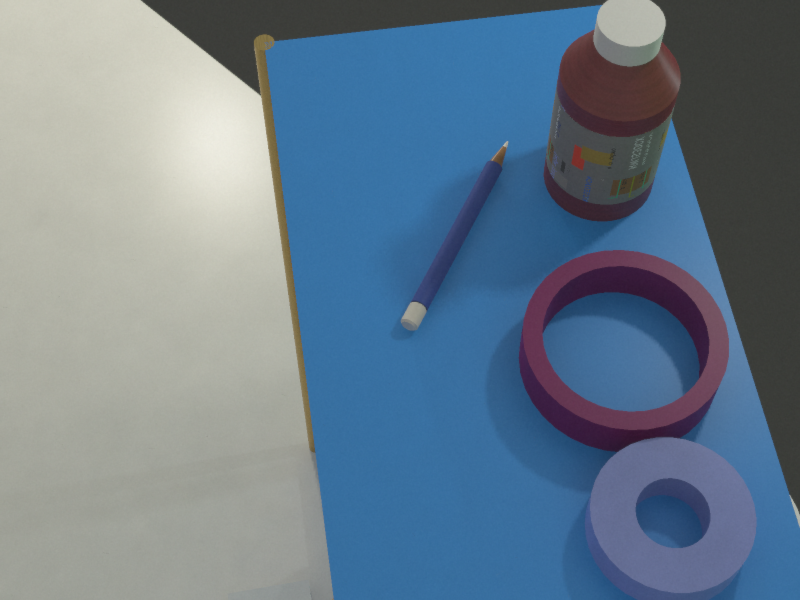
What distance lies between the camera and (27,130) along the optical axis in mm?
1375

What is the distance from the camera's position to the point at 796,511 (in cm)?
111.9

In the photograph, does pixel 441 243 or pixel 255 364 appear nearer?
pixel 441 243

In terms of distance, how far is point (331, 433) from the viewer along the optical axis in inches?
24.51

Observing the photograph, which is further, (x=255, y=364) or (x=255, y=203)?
(x=255, y=203)

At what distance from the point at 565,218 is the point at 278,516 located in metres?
0.563

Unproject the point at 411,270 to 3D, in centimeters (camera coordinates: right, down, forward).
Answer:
(0.6, -1.4, 66.7)

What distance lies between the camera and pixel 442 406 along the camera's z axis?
0.630 meters

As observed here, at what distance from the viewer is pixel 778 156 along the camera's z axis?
229.7 centimetres

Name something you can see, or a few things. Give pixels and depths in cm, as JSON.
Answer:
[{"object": "bottle", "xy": [611, 113], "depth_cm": 61.2}]

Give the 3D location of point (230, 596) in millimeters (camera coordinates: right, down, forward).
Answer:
(-138, 242, 1109)

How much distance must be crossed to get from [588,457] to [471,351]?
0.075m

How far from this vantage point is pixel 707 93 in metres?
2.366

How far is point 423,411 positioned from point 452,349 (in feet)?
0.116

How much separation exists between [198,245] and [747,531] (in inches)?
32.14

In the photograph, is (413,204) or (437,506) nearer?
(437,506)

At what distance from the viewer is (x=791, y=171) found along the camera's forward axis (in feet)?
7.484

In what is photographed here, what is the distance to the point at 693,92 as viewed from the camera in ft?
7.768
